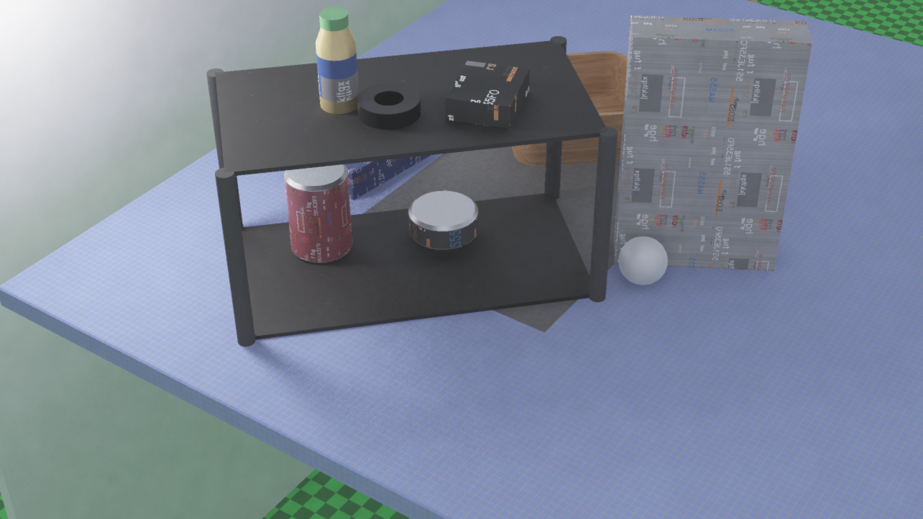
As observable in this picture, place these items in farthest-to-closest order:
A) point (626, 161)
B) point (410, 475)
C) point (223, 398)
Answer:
point (626, 161)
point (223, 398)
point (410, 475)

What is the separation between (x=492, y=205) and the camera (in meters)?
1.697

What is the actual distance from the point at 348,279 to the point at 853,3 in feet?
9.678

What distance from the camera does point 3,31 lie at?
5.139ft

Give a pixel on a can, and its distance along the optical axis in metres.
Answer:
[319,213], 1.552 metres

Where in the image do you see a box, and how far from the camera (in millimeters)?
(710, 137), 1489 millimeters

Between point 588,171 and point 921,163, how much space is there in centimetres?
44.3

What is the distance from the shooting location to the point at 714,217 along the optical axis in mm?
1552

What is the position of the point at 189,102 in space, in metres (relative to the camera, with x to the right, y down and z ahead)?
(-0.381, -0.219, 1.878)

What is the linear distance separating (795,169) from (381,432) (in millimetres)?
719

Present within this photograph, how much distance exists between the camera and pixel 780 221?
5.078 feet

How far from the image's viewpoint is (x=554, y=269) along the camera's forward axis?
62.50 inches

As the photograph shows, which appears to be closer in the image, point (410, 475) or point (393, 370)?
point (410, 475)

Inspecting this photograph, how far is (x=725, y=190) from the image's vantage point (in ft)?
5.016

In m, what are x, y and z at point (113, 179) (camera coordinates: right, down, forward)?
(-0.467, -0.108, 1.803)

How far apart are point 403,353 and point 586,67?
61.1 centimetres

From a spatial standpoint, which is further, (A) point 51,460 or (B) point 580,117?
(A) point 51,460

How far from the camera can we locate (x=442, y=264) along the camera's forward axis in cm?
159.7

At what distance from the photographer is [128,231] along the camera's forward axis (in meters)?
1.665
